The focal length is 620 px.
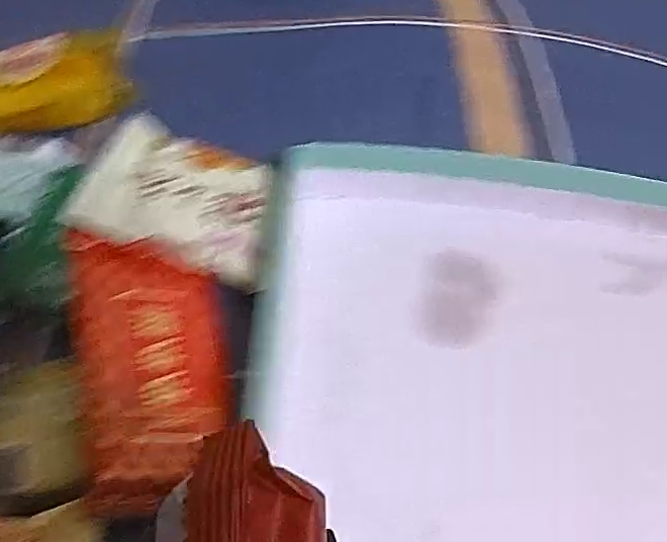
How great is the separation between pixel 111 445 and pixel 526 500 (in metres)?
0.141

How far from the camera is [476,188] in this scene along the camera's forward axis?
0.253 m

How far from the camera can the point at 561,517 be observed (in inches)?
7.68

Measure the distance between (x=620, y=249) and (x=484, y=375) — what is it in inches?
3.79

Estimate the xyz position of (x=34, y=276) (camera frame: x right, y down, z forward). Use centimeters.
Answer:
(-11.6, -0.1, 22.4)

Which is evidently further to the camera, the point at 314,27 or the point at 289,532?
the point at 314,27

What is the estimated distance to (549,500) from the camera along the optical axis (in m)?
0.199

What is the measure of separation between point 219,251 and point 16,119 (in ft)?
0.459

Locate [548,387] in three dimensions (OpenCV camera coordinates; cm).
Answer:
(8.2, 4.1, 22.3)

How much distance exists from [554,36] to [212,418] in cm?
30.6

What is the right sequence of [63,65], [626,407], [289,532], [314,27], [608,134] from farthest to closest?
1. [314,27]
2. [608,134]
3. [63,65]
4. [626,407]
5. [289,532]

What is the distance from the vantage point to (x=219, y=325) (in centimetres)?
23.6

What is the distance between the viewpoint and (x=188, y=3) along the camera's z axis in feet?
1.223

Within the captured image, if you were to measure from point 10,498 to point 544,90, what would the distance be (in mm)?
317

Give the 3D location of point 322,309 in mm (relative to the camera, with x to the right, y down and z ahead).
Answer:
(-4, 15, 239)

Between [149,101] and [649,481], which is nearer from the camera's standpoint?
[649,481]

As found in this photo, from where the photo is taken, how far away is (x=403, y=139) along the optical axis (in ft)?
0.964

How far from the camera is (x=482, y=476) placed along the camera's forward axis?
7.99 inches

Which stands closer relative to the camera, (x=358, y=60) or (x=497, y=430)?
(x=497, y=430)

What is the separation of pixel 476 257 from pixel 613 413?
8.4cm

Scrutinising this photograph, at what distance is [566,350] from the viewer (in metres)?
0.232

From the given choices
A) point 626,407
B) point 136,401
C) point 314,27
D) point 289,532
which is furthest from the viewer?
point 314,27

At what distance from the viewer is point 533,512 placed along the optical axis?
0.196m
